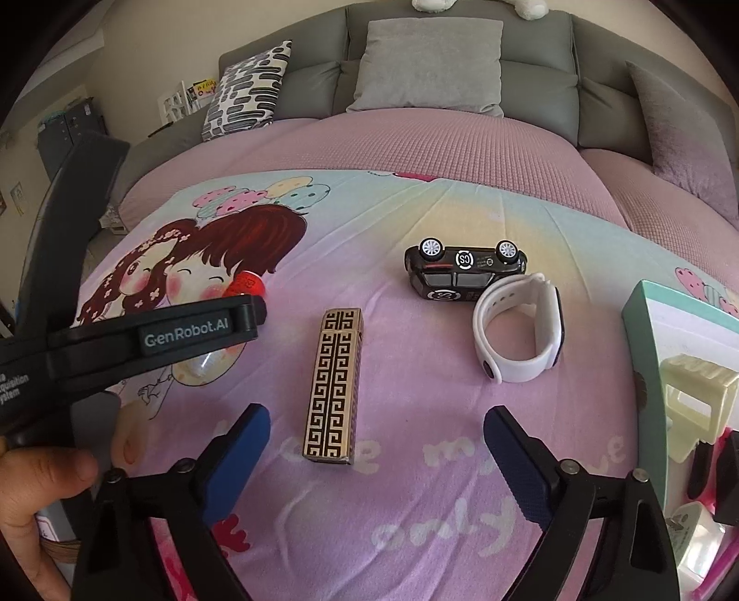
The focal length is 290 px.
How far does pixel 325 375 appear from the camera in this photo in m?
0.13

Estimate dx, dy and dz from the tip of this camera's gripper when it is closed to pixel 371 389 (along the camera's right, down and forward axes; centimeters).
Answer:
(-0.3, -0.5, 1.0)

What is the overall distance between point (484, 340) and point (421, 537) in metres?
0.09

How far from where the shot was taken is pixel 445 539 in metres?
0.09

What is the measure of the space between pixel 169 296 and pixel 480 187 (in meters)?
0.33

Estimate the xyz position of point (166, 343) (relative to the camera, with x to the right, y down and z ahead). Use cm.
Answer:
(-7.0, 0.6, 7.7)

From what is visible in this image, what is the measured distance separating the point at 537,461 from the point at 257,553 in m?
0.12

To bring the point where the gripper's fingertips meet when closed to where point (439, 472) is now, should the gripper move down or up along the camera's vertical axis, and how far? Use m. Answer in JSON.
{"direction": "down", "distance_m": 0.027}

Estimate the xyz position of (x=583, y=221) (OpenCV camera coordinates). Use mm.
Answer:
(205, -103, 209)

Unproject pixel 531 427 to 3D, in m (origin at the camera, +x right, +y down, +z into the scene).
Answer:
(0.075, 0.048, 0.114)

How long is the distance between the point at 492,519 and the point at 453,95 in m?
0.77

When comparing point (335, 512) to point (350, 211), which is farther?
point (350, 211)

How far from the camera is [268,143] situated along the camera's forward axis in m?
0.52

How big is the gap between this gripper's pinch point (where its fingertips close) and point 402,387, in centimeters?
1.7

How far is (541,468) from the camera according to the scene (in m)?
0.06

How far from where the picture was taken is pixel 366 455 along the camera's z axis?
119 mm

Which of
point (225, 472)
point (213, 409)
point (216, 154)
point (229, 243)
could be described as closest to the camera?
point (225, 472)

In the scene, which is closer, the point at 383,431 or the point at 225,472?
the point at 225,472

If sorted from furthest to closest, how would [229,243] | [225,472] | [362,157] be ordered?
[362,157], [229,243], [225,472]

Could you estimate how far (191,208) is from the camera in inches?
12.01

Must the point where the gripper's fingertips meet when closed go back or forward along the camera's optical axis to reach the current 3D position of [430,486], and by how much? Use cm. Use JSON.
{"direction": "back", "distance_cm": 2.2}

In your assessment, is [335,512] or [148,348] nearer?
[148,348]

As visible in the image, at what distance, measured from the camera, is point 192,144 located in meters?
0.89

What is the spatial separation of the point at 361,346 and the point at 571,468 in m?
0.12

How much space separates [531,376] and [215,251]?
26.4 cm

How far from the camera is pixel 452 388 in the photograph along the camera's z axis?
0.13 meters

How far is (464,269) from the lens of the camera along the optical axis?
0.482 ft
